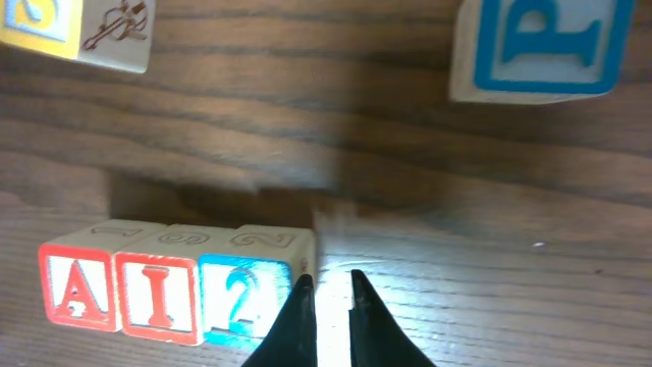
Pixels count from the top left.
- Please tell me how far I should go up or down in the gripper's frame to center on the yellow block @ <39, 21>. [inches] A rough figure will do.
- It's 3 inches up.
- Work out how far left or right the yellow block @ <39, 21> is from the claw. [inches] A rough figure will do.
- Maybe 3 inches left.
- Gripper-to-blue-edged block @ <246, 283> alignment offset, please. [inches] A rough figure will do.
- Jog 1 inch left and 0 inches up.
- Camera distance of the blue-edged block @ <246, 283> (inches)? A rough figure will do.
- Estimated at 4 inches.
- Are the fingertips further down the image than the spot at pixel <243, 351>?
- No.
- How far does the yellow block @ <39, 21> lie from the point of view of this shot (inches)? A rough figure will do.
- I'd say 4 inches.
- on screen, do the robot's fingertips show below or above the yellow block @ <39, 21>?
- In the photo, the robot's fingertips are below the yellow block @ <39, 21>.
